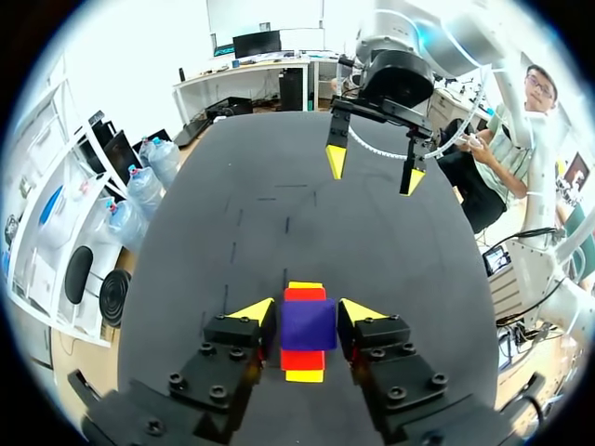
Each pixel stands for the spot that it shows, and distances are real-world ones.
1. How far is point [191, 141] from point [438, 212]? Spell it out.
Two hundred fifty-four centimetres
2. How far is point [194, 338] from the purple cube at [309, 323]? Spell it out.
Twenty-two centimetres
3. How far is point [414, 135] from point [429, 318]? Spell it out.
Twenty-six centimetres
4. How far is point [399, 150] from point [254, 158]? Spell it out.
Thirty-seven centimetres
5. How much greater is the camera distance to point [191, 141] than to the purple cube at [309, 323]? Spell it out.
One hundred eighty-four centimetres
